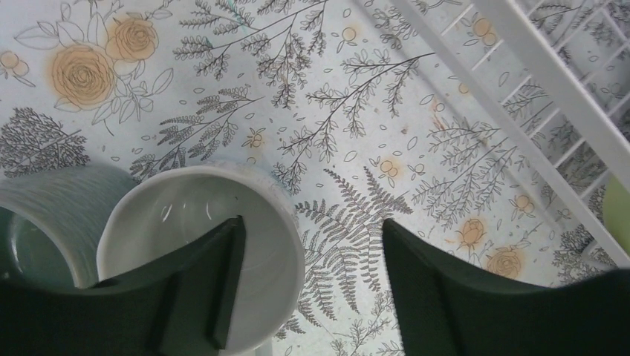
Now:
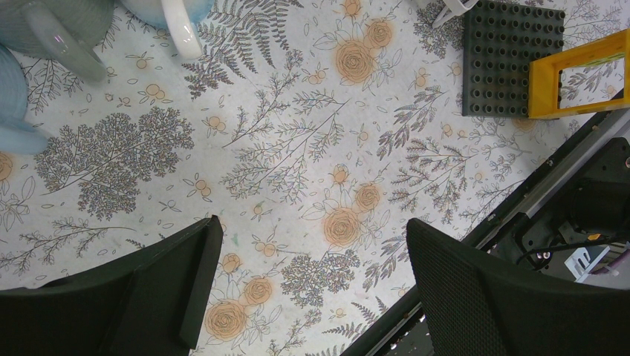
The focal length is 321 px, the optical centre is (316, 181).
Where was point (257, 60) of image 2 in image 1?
[338, 304]
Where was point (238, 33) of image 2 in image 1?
[317, 272]
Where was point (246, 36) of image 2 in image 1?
[327, 276]
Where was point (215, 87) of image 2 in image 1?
[282, 337]
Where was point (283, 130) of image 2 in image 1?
out of view
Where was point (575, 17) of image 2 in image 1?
out of view
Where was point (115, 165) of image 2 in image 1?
out of view
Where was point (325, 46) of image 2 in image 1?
hidden
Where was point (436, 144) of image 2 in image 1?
out of view
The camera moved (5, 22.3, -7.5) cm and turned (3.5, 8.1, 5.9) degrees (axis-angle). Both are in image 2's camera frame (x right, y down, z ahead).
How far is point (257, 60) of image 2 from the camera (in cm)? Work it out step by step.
Match in image 1: (338, 304)
Lens distortion: small
Corrected for the turn = (338, 304) rotated by (-3.5, -8.1, -5.9) degrees = (306, 326)
Parallax in y = 326 - 60 = 266 px
Pixels from centre = 326 - 181 = 145 px
Depth = (focal length * move down - pixels from centre * move ahead) / parallax = (321 * 22.3 - 145 * (-7.5)) / 266 = (7158.3 - (-1087.5)) / 266 = 8245.8 / 266 = 31.0 cm
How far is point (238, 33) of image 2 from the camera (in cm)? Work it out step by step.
Match in image 1: (317, 272)
Lens distortion: small
Corrected for the turn = (317, 272) rotated by (-3.5, -8.1, -5.9) degrees = (282, 296)
Parallax in y = 296 - 33 = 263 px
Pixels from centre = 296 - 181 = 115 px
Depth = (focal length * move down - pixels from centre * move ahead) / parallax = (321 * 22.3 - 115 * (-7.5)) / 263 = (7158.3 - (-862.5)) / 263 = 8020.8 / 263 = 30.5 cm
